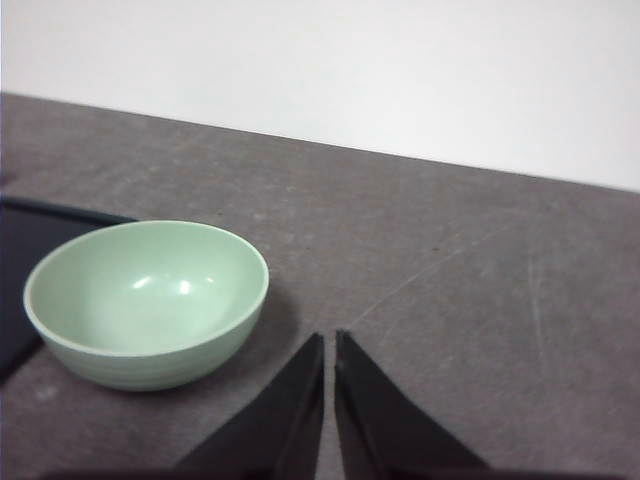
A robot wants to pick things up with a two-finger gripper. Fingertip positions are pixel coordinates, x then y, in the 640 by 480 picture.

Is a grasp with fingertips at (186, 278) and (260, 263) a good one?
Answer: Yes

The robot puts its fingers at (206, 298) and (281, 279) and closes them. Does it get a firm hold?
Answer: Yes

